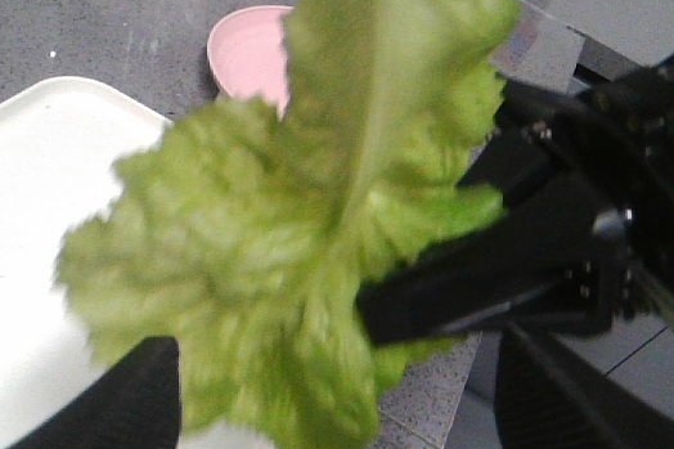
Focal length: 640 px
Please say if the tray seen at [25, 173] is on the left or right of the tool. Left.
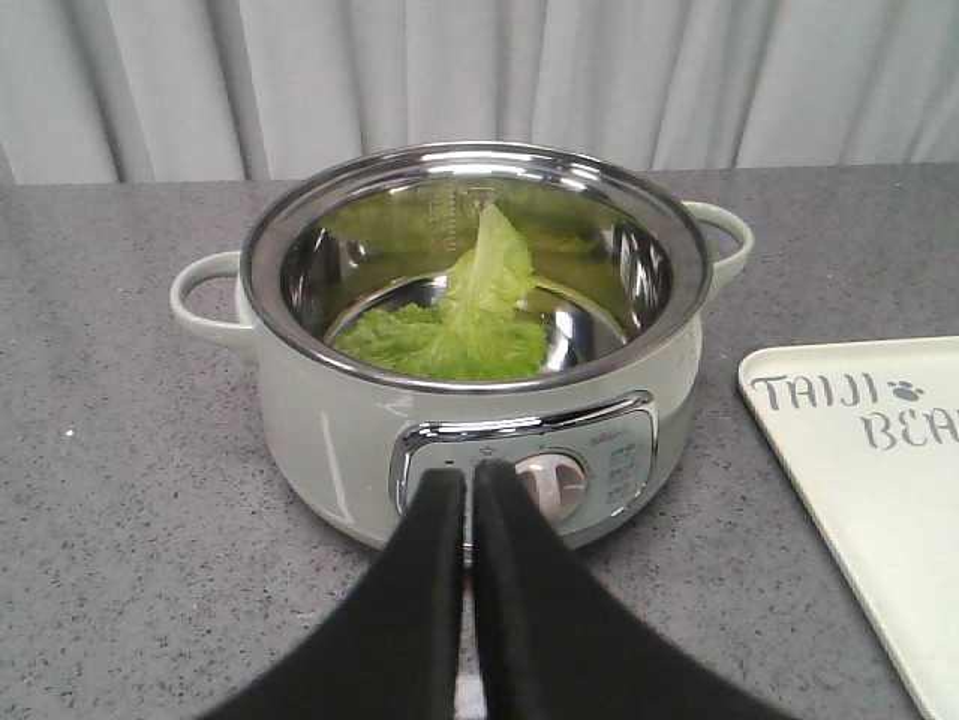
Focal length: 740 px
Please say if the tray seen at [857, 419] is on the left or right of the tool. Right.
